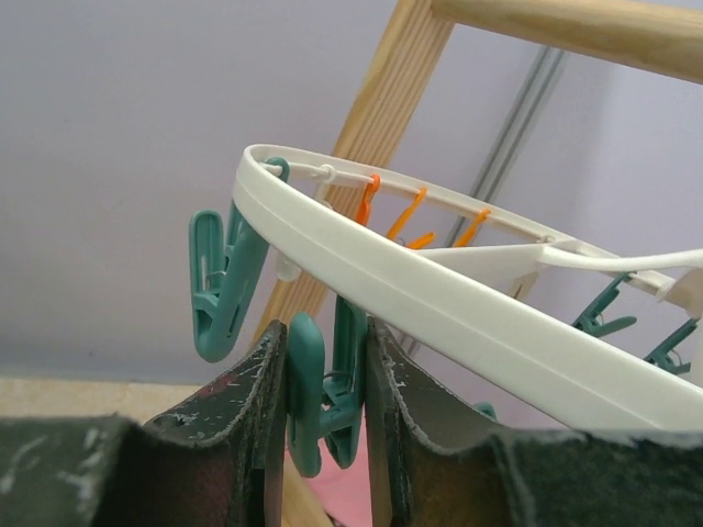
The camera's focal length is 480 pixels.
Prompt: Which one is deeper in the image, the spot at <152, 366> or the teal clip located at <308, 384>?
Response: the spot at <152, 366>

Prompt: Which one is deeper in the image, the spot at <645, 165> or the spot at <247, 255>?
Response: the spot at <645, 165>

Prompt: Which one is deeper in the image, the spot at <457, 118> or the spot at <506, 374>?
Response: the spot at <457, 118>

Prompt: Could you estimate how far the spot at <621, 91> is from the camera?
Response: ~25.4 inches

